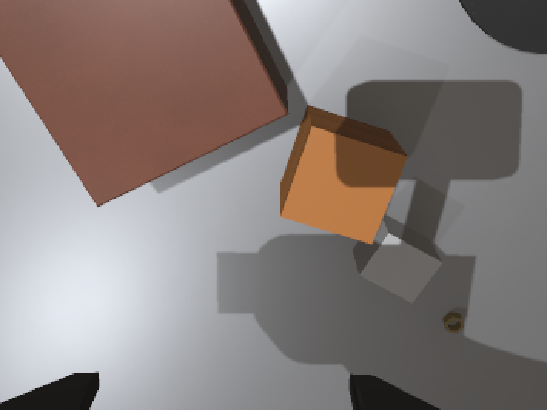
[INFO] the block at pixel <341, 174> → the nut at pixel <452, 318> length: 120 millimetres.
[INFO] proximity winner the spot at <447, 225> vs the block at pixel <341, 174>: The block at pixel <341, 174>.
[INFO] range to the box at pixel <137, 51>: 204 millimetres.
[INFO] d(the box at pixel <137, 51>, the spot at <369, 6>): 110 millimetres.
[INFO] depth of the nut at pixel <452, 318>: 307 millimetres.
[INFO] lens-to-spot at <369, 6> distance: 253 millimetres.
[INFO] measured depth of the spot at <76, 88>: 209 millimetres.
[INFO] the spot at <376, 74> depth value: 264 millimetres.
